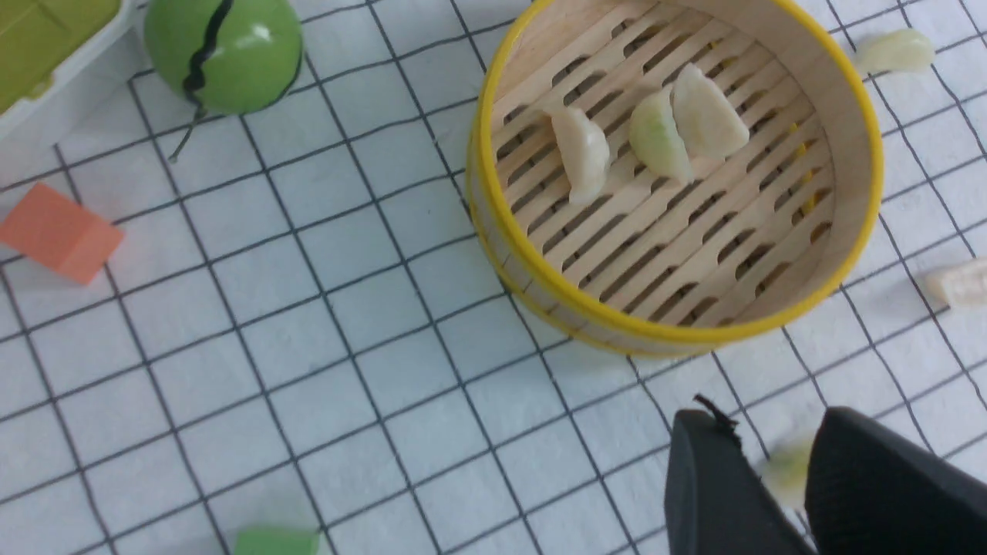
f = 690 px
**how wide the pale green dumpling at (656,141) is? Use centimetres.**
2.7 cm

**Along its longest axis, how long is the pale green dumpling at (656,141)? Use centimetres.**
4.6 cm

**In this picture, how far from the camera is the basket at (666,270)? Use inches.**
15.7 in

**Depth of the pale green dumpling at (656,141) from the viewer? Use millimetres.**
393 mm

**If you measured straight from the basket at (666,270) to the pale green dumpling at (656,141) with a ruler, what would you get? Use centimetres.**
7.4 cm

